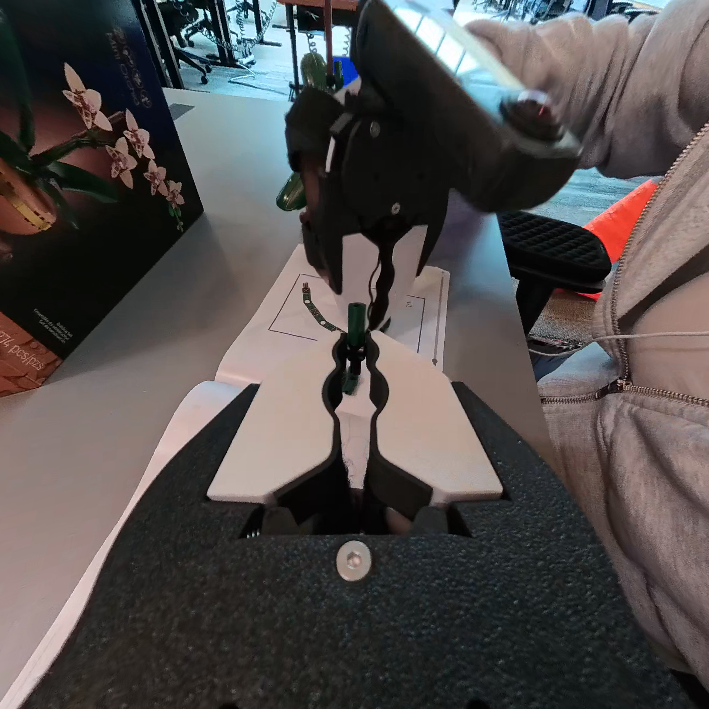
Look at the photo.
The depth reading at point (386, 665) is 4 cm.
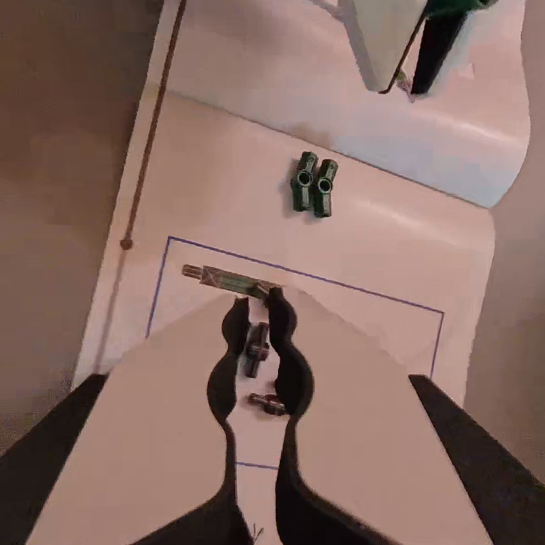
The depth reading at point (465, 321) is 23 cm.
